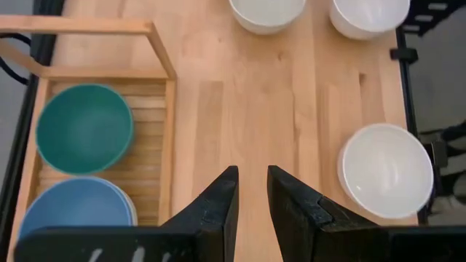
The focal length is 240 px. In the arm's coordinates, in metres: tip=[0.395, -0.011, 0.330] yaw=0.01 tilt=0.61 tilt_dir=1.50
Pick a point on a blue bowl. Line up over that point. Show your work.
Blue bowl: pixel (76, 207)
Spot straight below the gripper: (232, 189)
Error right in the picture ≈ -0.249 m
Error up in the picture ≈ -0.029 m
Picture right, in the arm's axes = (cos(yaw), sin(yaw)) = (cos(0.01), sin(0.01)) = (1.000, 0.010)
Picture up, in the arm's axes = (-sin(yaw), cos(yaw)) = (-0.010, 1.000)
Move = error right × picture right + error up × picture up = -0.249 × (1.000, 0.010) + (-0.029) × (-0.010, 1.000) = (-0.249, -0.031) m
Goal = tip + move = (0.395, -0.011) + (-0.249, -0.031) = (0.146, -0.042) m
Distance to move = √((-0.249)² + (-0.031)²) = 0.251 m
Lined up already (within 0.02 m)? 0.251 ≥ 0.02, so no
